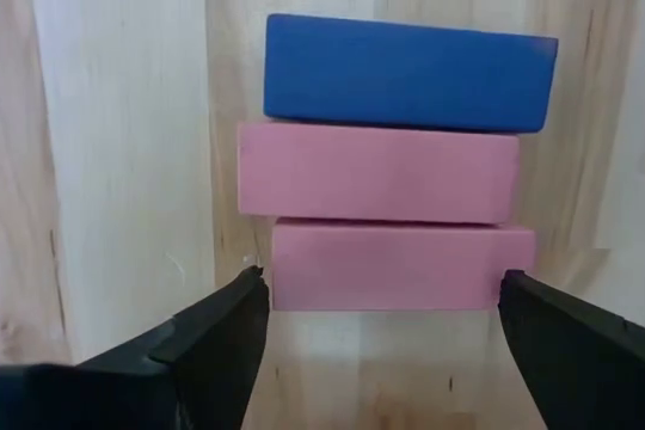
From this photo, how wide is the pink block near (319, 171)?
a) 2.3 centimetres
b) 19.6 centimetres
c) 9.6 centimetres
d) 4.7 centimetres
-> a)
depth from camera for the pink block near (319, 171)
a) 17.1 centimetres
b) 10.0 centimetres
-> b)
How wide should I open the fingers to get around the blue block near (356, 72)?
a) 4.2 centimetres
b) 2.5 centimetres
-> b)
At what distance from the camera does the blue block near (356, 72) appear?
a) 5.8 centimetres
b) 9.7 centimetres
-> b)
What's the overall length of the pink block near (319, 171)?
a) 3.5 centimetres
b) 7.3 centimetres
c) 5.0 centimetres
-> b)
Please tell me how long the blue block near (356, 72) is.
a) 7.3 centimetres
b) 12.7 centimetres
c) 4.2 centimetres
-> a)
